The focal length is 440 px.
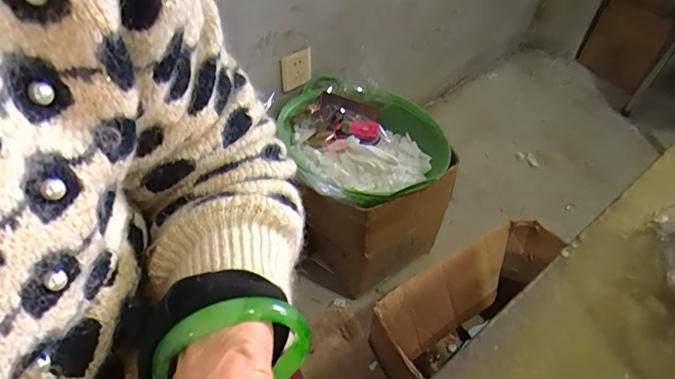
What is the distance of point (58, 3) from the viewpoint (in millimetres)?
151

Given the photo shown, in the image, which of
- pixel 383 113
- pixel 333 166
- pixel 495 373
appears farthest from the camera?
pixel 383 113

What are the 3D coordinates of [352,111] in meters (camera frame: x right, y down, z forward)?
(0.036, -0.188, 1.055)

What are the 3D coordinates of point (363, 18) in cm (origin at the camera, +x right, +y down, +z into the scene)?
(6.0, -39.4, 101.0)

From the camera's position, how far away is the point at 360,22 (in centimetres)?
101.5

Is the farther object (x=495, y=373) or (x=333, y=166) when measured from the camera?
(x=333, y=166)

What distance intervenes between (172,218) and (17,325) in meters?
0.102

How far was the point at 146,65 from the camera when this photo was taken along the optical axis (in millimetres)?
194

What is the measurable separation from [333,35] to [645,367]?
3.020 feet

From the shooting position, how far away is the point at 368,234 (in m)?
0.899

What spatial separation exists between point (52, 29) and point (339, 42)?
94.5cm

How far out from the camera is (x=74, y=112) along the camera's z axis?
0.563ft

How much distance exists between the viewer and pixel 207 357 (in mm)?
179

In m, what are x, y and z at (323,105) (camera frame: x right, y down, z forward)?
(-0.034, -0.198, 1.036)

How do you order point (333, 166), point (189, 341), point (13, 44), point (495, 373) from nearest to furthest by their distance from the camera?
point (13, 44) < point (189, 341) < point (495, 373) < point (333, 166)

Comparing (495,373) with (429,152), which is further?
(429,152)

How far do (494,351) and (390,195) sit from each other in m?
0.615

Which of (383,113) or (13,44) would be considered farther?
(383,113)

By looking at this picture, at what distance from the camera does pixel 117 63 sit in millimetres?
168

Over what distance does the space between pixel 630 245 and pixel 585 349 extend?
0.109 m

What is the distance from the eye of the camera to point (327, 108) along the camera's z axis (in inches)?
40.84

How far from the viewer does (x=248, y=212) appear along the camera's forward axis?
255 millimetres

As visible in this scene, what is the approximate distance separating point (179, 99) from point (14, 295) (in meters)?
0.115
